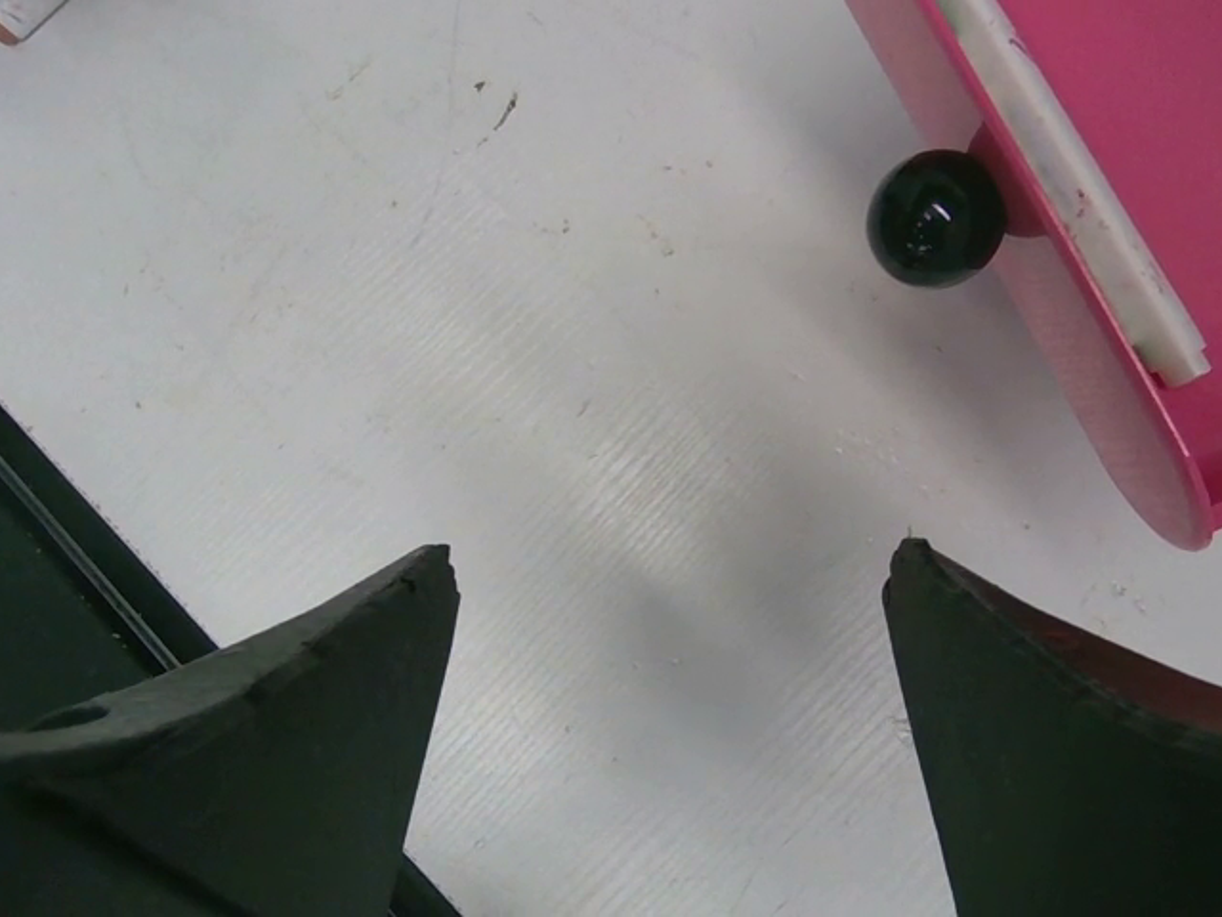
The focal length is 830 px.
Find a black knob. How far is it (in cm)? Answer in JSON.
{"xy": [936, 214], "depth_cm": 18.0}
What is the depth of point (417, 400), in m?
0.326
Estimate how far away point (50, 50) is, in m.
0.350
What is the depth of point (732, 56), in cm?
33.2
